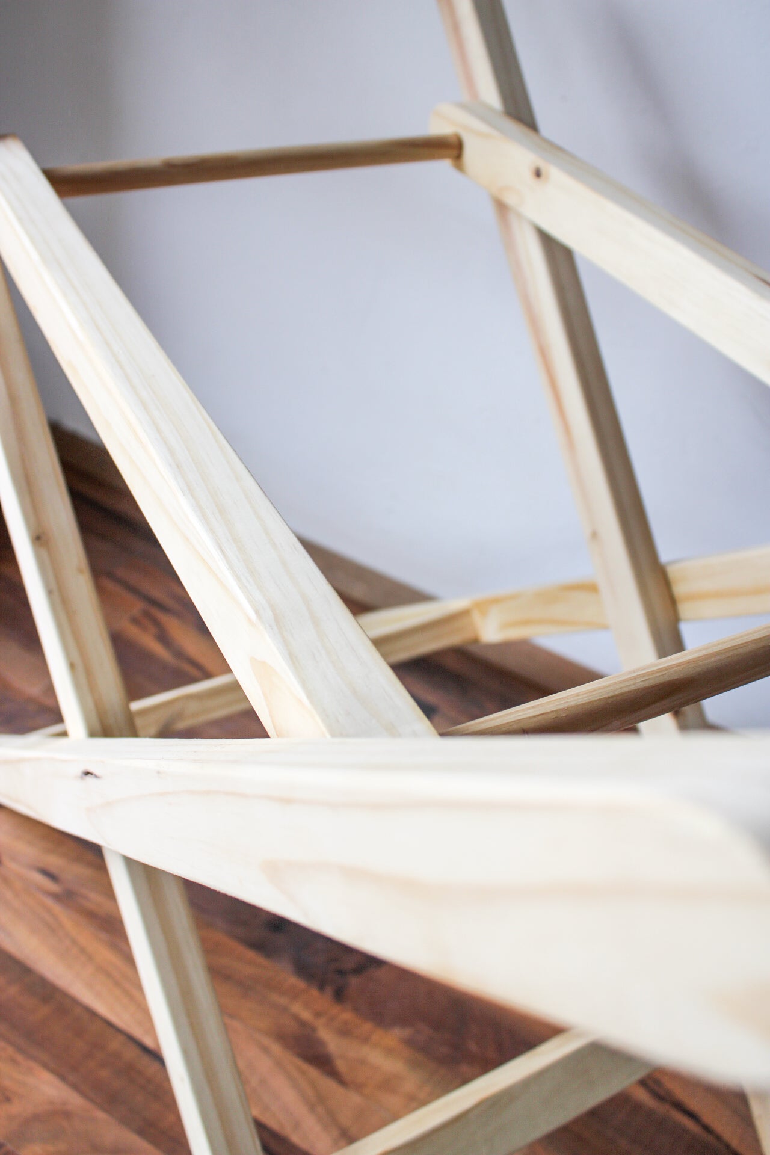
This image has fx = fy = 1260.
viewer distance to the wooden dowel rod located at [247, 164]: 1.32 m
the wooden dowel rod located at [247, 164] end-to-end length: 0.43 m
